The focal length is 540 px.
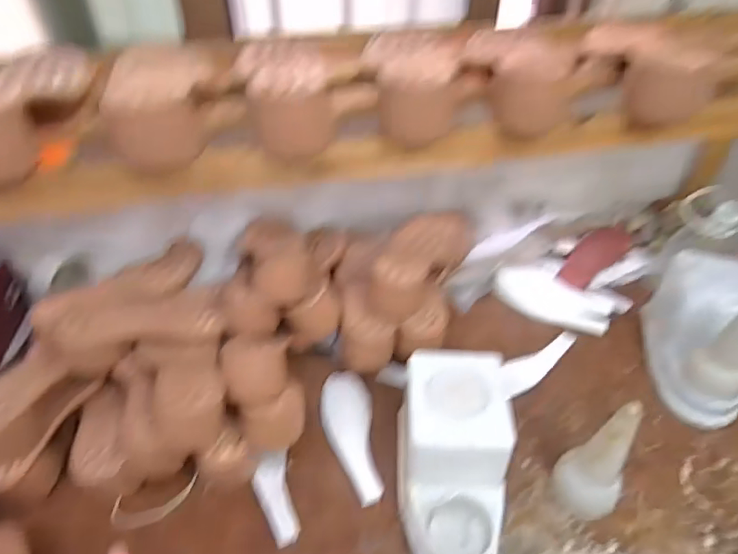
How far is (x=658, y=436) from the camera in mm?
639

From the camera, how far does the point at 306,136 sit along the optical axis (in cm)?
46.0

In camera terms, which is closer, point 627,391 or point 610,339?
point 627,391

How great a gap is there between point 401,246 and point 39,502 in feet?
1.725

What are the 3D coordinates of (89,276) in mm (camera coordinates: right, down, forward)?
(-384, 0, 754)

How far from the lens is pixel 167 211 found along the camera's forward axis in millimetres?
794

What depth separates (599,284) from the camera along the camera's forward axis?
0.826m

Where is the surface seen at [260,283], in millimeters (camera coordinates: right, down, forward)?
(-127, 9, 641)

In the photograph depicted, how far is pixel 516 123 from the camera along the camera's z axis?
1.646ft

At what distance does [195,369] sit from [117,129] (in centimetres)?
25.7

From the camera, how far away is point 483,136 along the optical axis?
51.0cm

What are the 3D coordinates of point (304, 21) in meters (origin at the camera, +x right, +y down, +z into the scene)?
(-0.096, -0.383, 0.831)

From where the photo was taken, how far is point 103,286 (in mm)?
723

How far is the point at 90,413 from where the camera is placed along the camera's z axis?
619 millimetres

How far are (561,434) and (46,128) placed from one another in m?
0.622

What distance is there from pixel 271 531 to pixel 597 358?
1.545 ft

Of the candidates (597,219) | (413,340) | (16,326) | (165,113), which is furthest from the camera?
(597,219)

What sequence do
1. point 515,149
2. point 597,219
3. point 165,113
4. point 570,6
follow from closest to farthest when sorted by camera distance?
point 165,113 < point 515,149 < point 570,6 < point 597,219

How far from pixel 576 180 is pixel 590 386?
0.387m

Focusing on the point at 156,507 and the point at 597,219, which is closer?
the point at 156,507

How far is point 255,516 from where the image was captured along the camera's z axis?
22.23 inches

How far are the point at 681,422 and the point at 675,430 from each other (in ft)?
0.054

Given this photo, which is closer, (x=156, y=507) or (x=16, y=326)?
(x=156, y=507)
